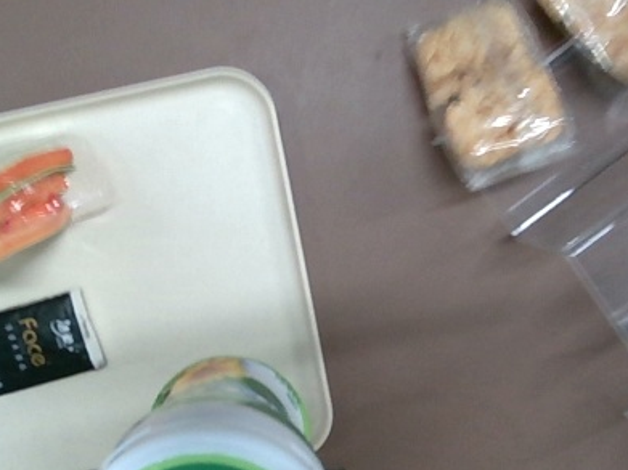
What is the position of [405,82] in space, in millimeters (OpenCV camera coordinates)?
(58, -98, 415)

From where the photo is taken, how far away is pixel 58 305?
382 millimetres

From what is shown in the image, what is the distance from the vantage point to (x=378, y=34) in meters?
0.412

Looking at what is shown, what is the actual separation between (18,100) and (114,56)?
0.231 feet

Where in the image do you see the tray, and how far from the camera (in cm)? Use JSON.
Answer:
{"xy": [207, 217], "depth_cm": 41.2}

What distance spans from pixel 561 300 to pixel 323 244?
16.6 cm

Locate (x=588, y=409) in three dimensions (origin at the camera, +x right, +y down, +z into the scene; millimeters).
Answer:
(191, 123, 439)

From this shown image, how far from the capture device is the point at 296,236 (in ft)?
1.353

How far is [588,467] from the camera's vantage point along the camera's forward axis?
1.450 ft

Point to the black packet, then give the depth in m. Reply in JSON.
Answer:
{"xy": [37, 340], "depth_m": 0.380}

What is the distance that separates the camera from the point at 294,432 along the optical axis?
0.421ft

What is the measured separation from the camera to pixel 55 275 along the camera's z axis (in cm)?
40.7

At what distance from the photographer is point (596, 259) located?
0.431 meters

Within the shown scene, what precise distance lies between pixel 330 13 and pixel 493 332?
0.783 feet

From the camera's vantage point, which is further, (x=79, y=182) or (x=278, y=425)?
(x=79, y=182)

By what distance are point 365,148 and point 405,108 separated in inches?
1.43

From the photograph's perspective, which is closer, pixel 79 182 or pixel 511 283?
pixel 79 182

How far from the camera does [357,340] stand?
0.425 metres

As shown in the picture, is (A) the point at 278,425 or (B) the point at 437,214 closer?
(A) the point at 278,425
